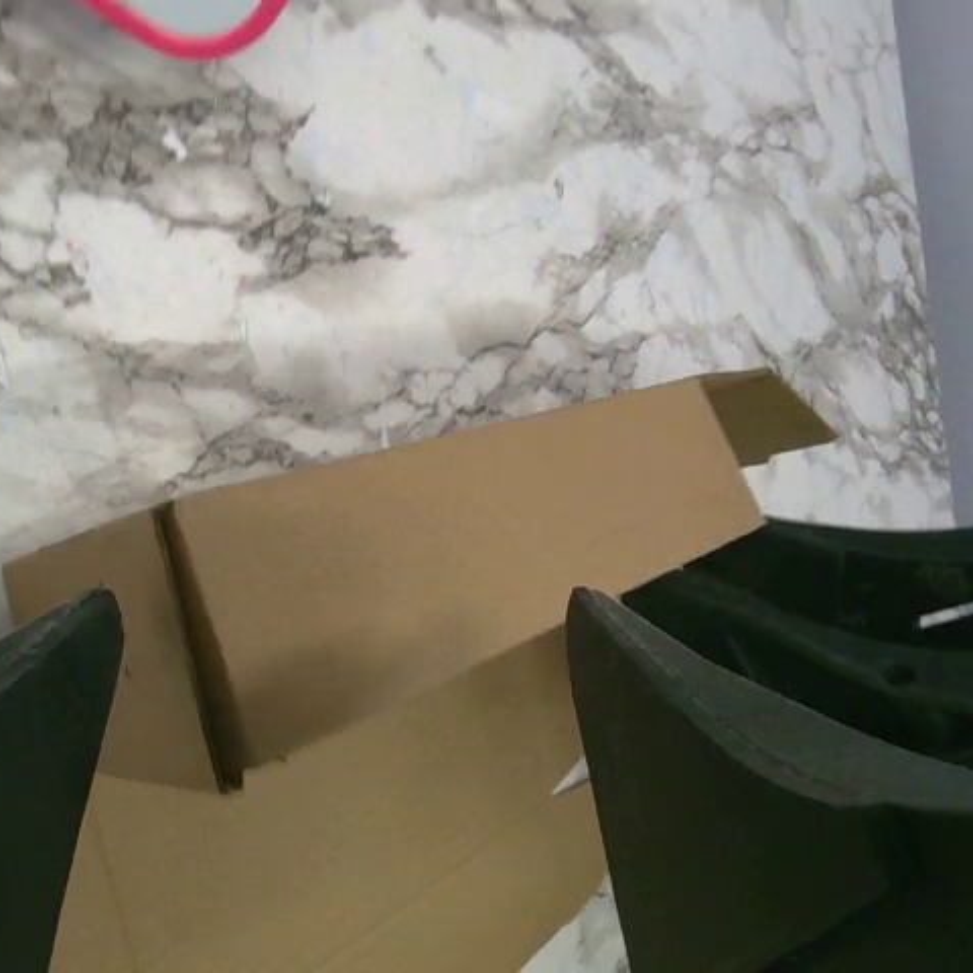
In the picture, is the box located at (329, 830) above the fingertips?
no
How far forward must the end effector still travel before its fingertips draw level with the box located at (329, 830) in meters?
0.014
